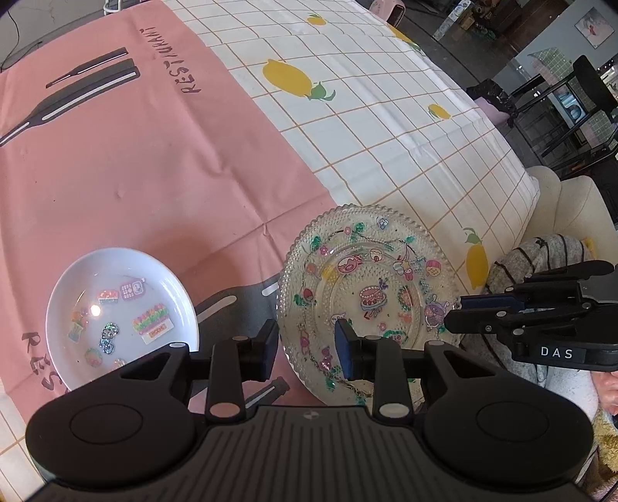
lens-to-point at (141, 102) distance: 7.6 inches.
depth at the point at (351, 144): 10.0 inches.
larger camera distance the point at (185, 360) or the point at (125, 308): The point at (125, 308).
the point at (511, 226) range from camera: 12.5 inches.
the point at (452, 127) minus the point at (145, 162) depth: 6.1 inches.
